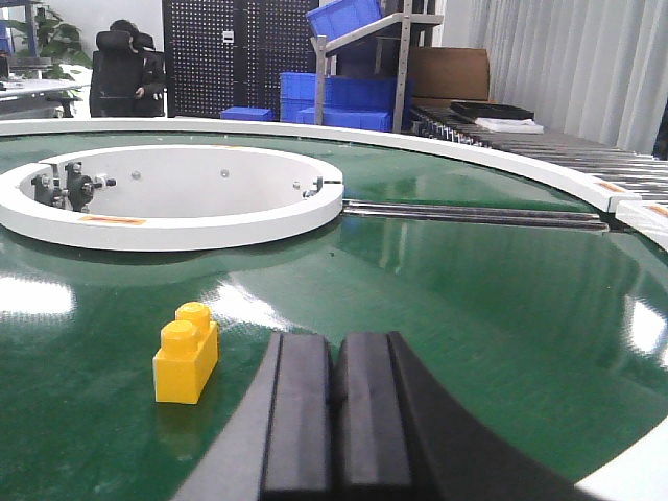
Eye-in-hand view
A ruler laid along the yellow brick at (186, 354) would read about 8 centimetres.
